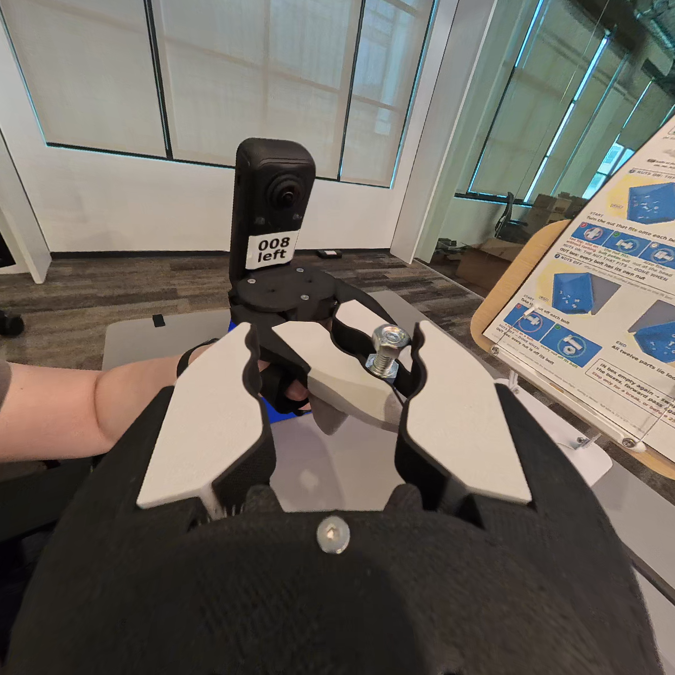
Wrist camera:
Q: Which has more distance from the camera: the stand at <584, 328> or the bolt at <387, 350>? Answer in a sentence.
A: It's the stand.
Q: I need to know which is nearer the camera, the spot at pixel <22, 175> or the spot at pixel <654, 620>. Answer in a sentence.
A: The spot at pixel <654, 620> is nearer.
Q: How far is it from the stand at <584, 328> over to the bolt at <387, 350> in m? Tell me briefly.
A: Just about 0.43 m.
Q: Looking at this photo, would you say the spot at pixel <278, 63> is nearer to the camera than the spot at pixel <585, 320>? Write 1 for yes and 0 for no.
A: 0
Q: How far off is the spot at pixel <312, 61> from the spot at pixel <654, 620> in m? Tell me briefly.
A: Roughly 3.29 m in a straight line.
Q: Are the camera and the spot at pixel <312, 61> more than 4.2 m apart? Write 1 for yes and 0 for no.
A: 0
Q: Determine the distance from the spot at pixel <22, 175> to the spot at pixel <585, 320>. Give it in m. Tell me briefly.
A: About 2.97 m.
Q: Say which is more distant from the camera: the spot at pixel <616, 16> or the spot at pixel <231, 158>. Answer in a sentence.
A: My answer is the spot at pixel <616, 16>.
